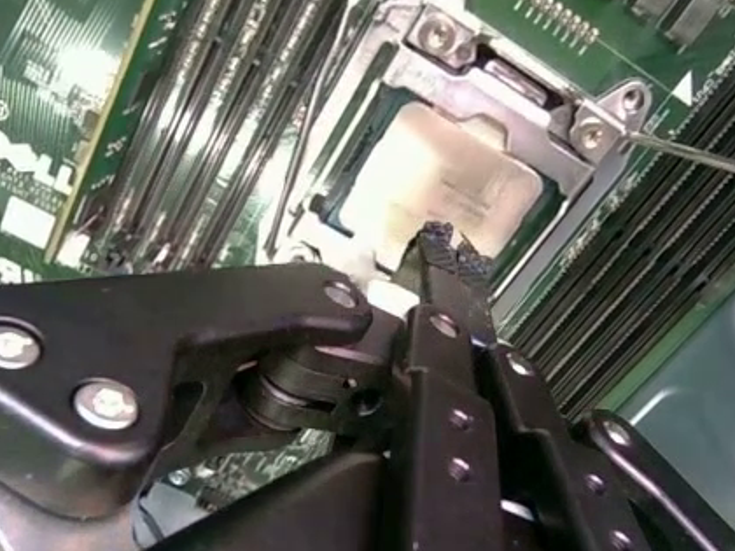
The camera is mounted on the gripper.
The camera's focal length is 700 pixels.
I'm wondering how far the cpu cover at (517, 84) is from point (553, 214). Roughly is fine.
4 centimeters
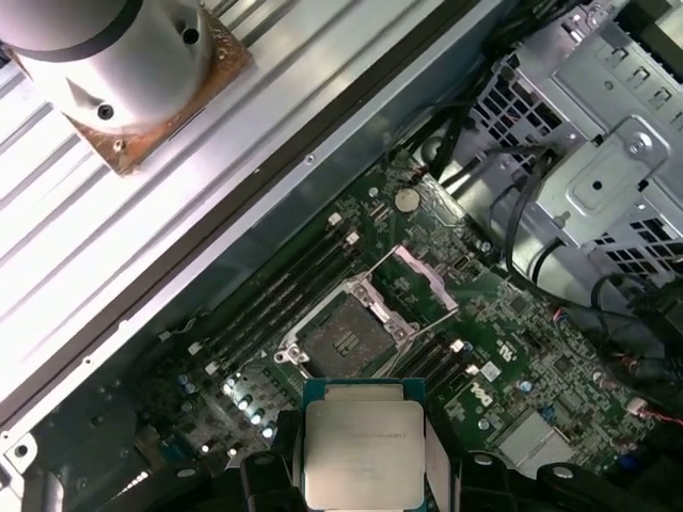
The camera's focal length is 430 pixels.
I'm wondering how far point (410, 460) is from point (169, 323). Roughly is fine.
20 centimeters
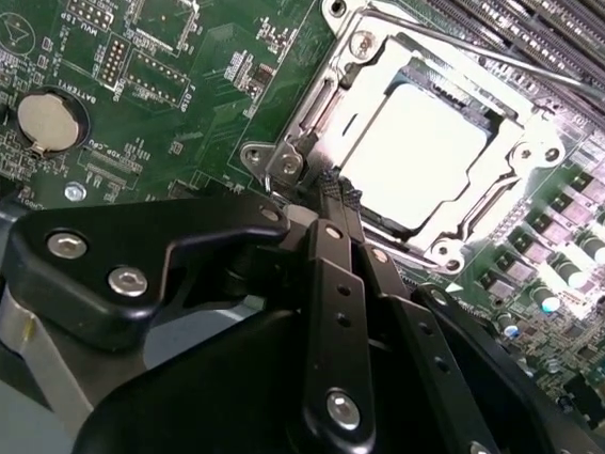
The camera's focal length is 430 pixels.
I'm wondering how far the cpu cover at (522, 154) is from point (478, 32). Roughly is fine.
5 centimeters
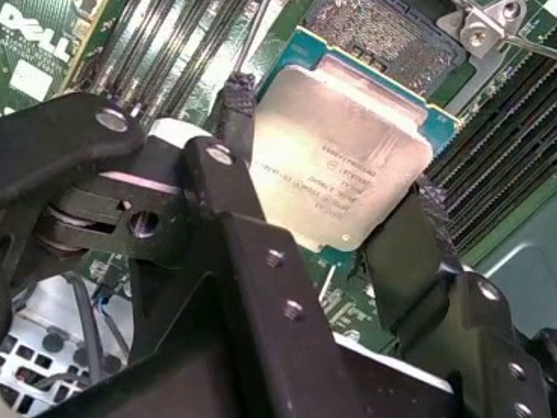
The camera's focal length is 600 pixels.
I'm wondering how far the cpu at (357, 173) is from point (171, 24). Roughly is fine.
9 centimeters
